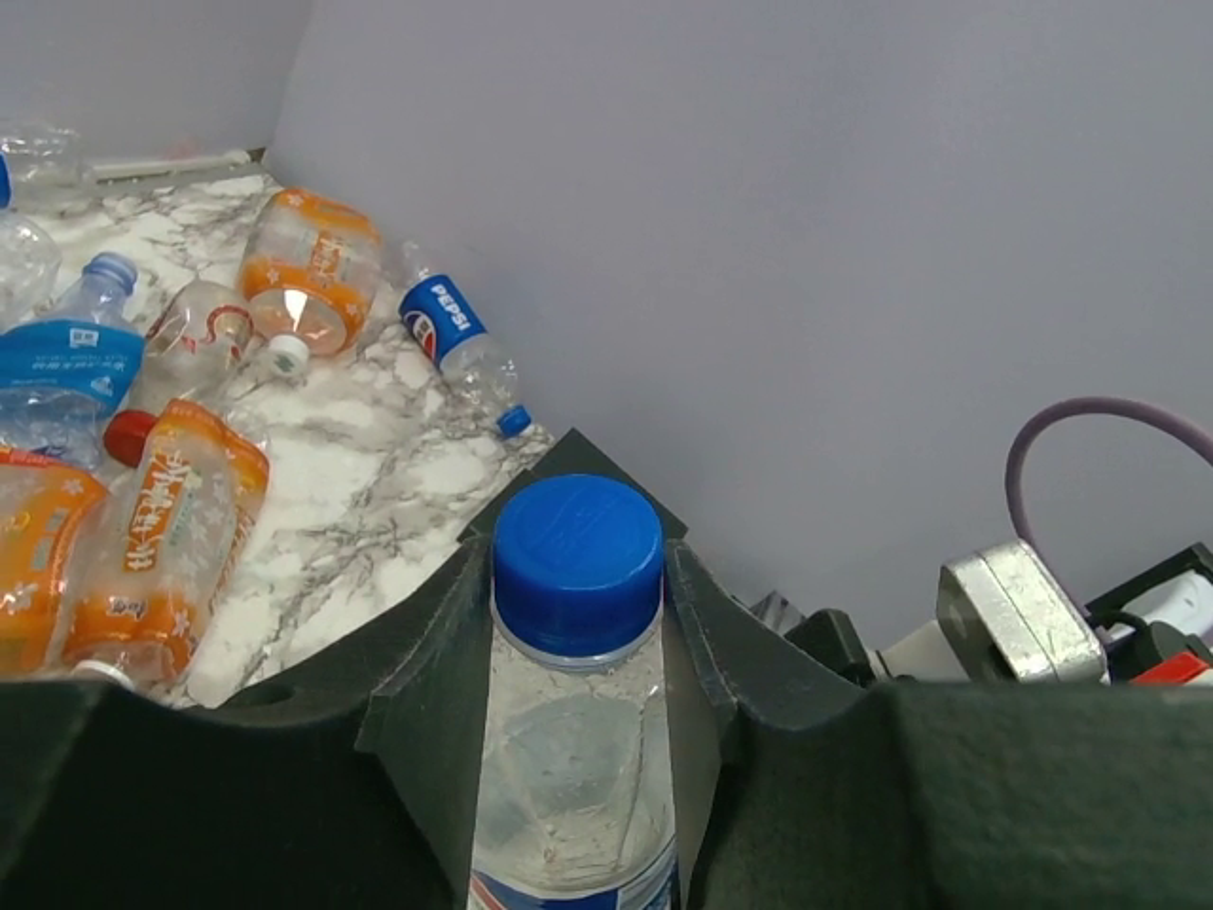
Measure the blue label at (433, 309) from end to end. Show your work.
Physical size ≈ 7.1 cm
Edges: (417, 286), (457, 344)
Size in the image = √((457 − 417)² + (344 − 286)²) = 70 px
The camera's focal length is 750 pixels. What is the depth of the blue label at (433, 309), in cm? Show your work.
Depth = focal length × physical size ÷ size in the image = 750 × 7.1 ÷ 70 = 76.1 cm
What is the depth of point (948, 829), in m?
0.03
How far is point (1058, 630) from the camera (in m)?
0.20
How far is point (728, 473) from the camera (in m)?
0.75
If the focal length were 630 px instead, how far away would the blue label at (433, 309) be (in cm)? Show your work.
Depth = focal length × physical size ÷ size in the image = 630 × 7.1 ÷ 70 = 63.9 cm
